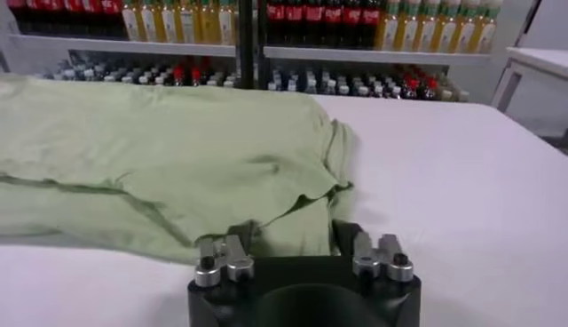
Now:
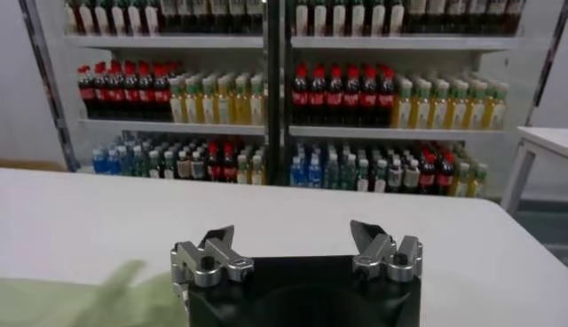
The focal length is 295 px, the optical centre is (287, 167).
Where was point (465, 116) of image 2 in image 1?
[453, 38]
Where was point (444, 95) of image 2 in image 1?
[433, 12]
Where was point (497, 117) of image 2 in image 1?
[486, 39]
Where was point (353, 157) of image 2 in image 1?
[333, 83]
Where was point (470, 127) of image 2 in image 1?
[457, 50]
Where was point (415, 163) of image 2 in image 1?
[397, 90]
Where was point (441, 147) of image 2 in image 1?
[423, 75]
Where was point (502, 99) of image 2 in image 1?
[494, 17]
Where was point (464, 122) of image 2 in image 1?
[452, 44]
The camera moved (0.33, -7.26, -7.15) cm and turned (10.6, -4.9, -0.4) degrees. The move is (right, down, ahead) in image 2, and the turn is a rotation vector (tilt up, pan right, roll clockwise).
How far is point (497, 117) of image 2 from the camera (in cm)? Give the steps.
Match in image 1: (486, 39)
Lens distortion: small
Without the rotation = (486, 39) rotated by (-10.6, 4.9, 0.4) degrees = (512, 95)
Disparity in y = 95 − 117 = -22 px
Pixels from centre = 95 − 167 = -72 px
Depth = (focal length × move down − pixels from centre × move ahead) / disparity = (295 × (-7.26) − (-72) × (-7.15)) / (-22) = (-2141.7 − 514.8) / (-22) = -2656.5 / (-22) = 120.8 cm
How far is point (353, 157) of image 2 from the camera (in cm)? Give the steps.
Match in image 1: (333, 83)
Lens distortion: small
Without the rotation = (333, 83) rotated by (-10.6, 4.9, 0.4) degrees = (358, 139)
Disparity in y = 139 − 157 = -18 px
Pixels from centre = 139 − 167 = -28 px
Depth = (focal length × move down − pixels from centre × move ahead) / disparity = (295 × (-7.26) − (-28) × (-7.15)) / (-18) = (-2141.7 − 200.2) / (-18) = -2341.9 / (-18) = 130.1 cm
